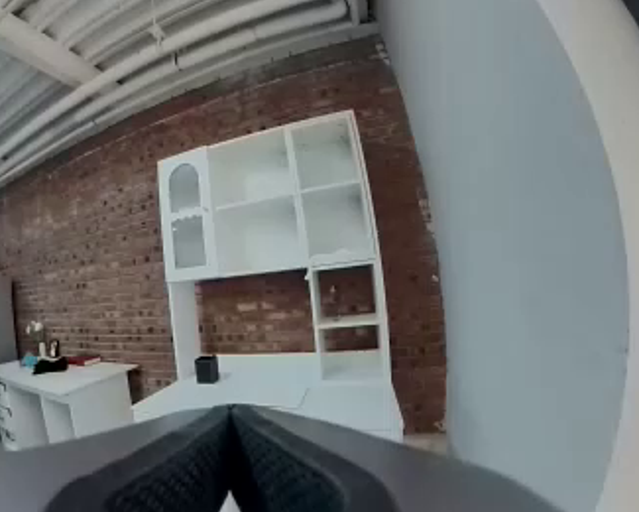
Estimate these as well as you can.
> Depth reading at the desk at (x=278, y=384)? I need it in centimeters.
125 centimetres.
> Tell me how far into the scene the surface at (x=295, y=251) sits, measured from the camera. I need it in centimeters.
154 centimetres.
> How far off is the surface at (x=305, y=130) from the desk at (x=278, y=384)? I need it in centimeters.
116 centimetres.
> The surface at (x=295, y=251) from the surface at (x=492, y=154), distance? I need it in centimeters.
99 centimetres.
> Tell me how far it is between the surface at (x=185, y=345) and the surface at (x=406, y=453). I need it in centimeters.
157 centimetres.
